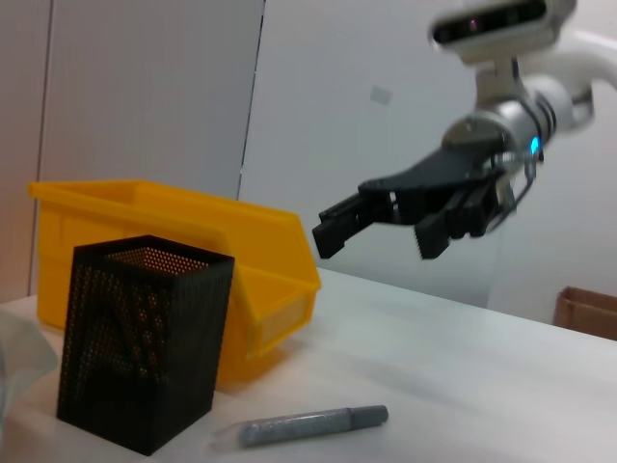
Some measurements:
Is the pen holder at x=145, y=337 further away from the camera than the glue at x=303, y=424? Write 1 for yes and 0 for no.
0
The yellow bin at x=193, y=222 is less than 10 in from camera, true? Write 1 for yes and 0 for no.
0
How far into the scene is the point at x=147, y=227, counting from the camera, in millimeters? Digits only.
449
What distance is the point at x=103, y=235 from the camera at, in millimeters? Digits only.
468
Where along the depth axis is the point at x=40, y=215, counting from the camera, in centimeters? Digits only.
49.0
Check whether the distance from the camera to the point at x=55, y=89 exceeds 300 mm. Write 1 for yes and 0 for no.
1
